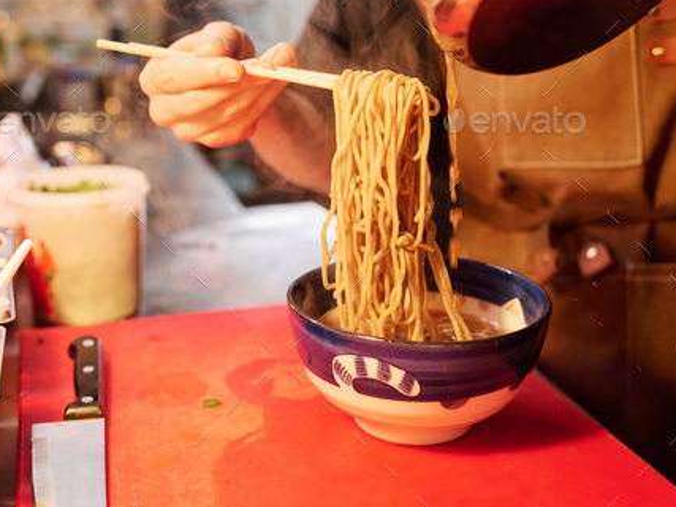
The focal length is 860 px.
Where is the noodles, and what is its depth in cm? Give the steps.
Pixel: (385, 209)
Edges: (375, 73), (391, 336)
Apparent size = √((391 - 375)² + (336 - 73)²) = 263 px
Actual size ≈ 20.6 cm
Distance from the camera = focal length · actual size / apparent size = 860 · 20.6 / 263 = 67.4 cm
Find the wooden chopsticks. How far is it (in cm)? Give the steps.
Pixel: (255, 72)
Edges: (97, 43), (334, 81)
Apparent size = √((334 - 97)² + (81 - 43)²) = 240 px
Actual size ≈ 18.9 cm
Distance from the camera = focal length · actual size / apparent size = 860 · 18.9 / 240 = 67.7 cm
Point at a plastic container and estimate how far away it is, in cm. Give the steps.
Pixel: (84, 241)
Edges: (81, 167), (86, 324)
Apparent size = √((86 - 81)² + (324 - 167)²) = 157 px
Actual size ≈ 14.8 cm
Distance from the camera = focal length · actual size / apparent size = 860 · 14.8 / 157 = 81.1 cm
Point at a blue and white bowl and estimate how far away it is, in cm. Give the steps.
Pixel: (425, 368)
Edges: (307, 371), (542, 343)
Apparent size = √((542 - 307)² + (371 - 343)²) = 237 px
Actual size ≈ 15.2 cm
Distance from the camera = focal length · actual size / apparent size = 860 · 15.2 / 237 = 55.2 cm
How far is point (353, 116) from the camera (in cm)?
67.3
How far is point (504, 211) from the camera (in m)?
0.88
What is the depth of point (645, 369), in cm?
84.4
